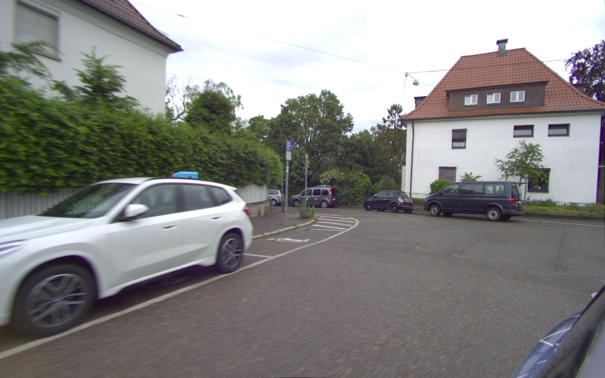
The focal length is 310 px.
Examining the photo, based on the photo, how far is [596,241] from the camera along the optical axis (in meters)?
9.05

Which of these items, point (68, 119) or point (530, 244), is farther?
point (530, 244)

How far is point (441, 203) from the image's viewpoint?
59.1 feet

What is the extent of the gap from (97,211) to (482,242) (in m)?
8.92

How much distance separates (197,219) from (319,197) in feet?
71.9

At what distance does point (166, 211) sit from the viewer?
16.0ft

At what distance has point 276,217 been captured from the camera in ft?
44.3

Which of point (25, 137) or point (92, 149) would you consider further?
point (92, 149)

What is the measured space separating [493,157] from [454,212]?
22.5 ft

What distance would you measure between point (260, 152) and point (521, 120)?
1935 centimetres

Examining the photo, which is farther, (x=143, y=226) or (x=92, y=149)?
(x=92, y=149)

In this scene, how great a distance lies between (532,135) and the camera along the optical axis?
2157 cm

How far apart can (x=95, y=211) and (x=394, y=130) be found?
59.5 meters

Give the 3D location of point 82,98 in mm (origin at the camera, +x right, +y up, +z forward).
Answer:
(-5746, 2228, 8333)

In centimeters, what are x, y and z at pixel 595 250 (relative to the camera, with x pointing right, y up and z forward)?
(722, -153, 760)

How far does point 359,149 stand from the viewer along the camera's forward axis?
1293 inches

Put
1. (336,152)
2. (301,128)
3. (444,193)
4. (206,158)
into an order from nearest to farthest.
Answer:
(206,158), (444,193), (301,128), (336,152)

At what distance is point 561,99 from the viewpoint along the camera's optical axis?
2108 cm

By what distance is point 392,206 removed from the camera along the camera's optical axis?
20650mm

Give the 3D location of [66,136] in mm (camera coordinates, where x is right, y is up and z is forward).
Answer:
(-4997, 1020, 6734)

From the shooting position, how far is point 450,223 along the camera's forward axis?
13141 mm

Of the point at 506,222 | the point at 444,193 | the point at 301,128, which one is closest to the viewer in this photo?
the point at 506,222

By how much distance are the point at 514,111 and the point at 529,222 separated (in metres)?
10.7
